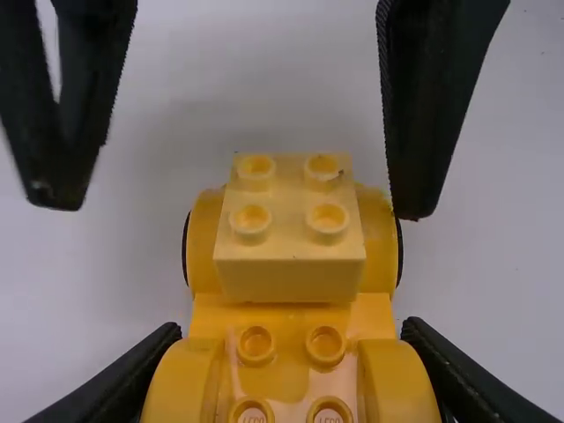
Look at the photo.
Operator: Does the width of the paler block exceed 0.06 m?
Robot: no
